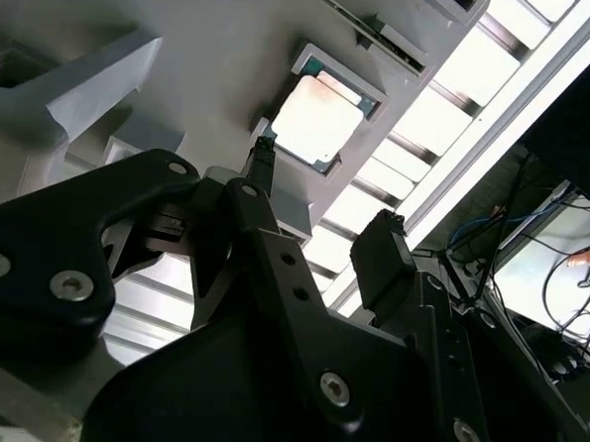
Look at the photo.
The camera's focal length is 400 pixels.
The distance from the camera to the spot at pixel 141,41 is 19.8 centimeters.
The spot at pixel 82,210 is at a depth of 7.8 centimeters.
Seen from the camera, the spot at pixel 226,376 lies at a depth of 6.4 centimeters.
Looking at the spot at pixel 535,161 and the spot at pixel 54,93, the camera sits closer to the spot at pixel 54,93.
